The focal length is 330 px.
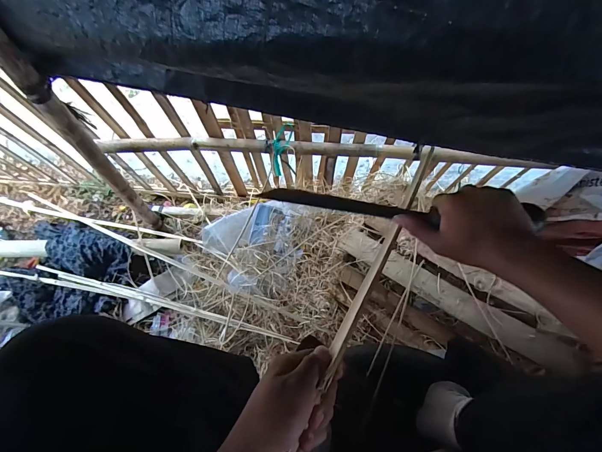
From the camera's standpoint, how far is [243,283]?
1.086 metres

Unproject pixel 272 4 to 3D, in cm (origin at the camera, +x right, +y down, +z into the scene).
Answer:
(-3.7, -29.4, 43.7)

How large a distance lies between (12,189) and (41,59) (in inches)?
38.05

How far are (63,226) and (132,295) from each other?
1.215 ft

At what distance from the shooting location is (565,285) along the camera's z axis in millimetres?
312

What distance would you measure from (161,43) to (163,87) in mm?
195

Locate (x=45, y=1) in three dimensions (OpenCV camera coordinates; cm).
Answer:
(-40.8, -35.9, 52.5)

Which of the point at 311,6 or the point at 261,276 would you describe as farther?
the point at 261,276

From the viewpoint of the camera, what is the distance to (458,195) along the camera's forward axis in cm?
38.5

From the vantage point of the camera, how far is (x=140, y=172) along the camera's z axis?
1.423 m

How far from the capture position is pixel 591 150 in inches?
27.23

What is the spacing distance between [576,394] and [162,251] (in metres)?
1.173

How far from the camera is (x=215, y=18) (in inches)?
18.44

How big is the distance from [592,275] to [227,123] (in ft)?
2.781

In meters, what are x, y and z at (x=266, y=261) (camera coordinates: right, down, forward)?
(-0.120, 0.123, 1.126)

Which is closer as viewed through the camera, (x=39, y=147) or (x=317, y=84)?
(x=317, y=84)

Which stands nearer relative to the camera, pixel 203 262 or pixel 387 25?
pixel 387 25

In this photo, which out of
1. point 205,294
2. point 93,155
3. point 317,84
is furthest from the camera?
point 205,294

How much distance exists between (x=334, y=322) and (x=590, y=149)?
75.9 cm

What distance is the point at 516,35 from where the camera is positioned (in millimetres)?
378

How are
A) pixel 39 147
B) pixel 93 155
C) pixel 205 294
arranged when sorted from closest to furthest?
pixel 93 155, pixel 205 294, pixel 39 147

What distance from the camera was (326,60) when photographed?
1.561ft

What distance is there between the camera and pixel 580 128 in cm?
66.5
